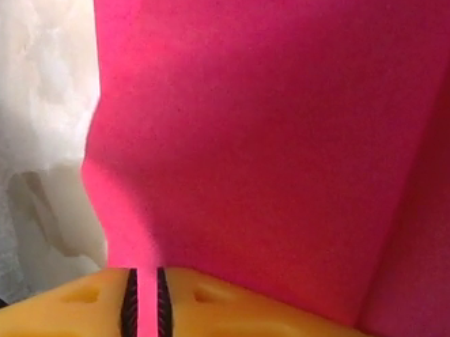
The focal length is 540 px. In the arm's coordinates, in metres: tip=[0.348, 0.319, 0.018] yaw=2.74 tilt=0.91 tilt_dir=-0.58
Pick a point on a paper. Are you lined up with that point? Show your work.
Paper: at (295, 31)
Going straight down, the gripper lands at: (160, 287)
Gap right in the picture ≈ 0.022 m
Gap up in the picture ≈ 0.050 m
Picture right, in the arm's axes = (cos(yaw), sin(yaw)) = (cos(2.74), sin(2.74)) = (-0.920, 0.391)
Picture up, in the arm's axes = (-sin(yaw), cos(yaw)) = (-0.391, -0.920)
Move = gap right · picture right + gap up · picture up = 0.022 · (-0.920, 0.391) + 0.050 · (-0.391, -0.920) = (-0.040, -0.037) m
Target = tip + move = (0.348, 0.319) + (-0.040, -0.037) = (0.308, 0.282) m
Distance to move = √((-0.040)² + (-0.037)²) = 0.054 m
Lined up (within 0.02 m)? 0.054 ≥ 0.02, so no
